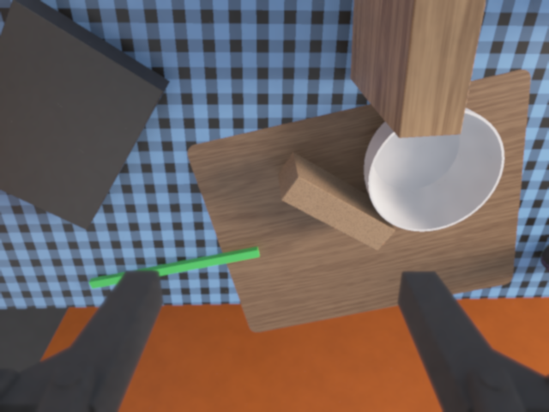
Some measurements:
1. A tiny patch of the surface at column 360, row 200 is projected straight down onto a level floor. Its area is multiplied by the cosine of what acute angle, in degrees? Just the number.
90
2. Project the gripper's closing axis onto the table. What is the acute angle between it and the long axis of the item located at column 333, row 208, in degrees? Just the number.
33
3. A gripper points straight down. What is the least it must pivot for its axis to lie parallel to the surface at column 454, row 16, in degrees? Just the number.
90
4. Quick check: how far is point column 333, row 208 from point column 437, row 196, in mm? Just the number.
133
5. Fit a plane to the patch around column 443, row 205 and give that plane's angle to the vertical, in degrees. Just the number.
13
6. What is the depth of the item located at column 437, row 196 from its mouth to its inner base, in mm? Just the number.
58
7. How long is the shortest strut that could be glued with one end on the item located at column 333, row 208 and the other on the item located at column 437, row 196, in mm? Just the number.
5
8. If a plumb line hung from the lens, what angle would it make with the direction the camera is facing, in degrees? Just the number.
31
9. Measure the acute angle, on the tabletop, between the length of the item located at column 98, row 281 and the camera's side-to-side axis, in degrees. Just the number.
11
